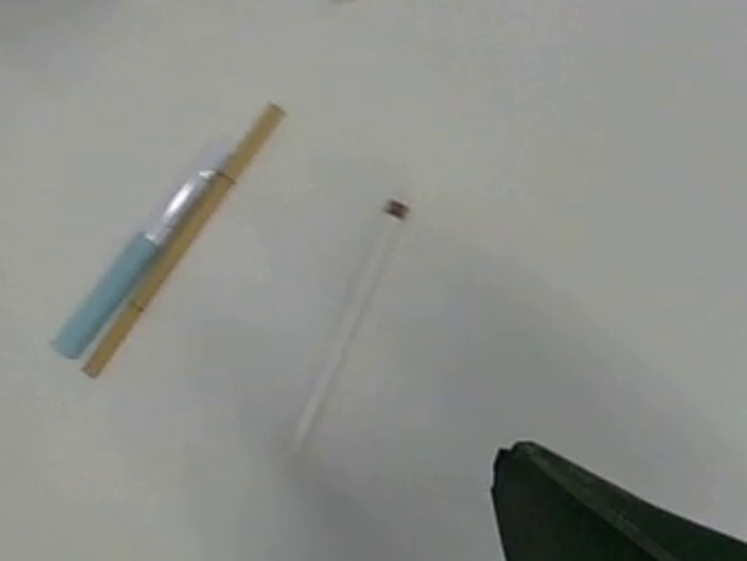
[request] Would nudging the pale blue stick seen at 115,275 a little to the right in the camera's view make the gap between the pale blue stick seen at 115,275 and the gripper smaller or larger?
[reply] Smaller.
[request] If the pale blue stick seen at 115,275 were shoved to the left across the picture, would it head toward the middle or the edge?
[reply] The edge.
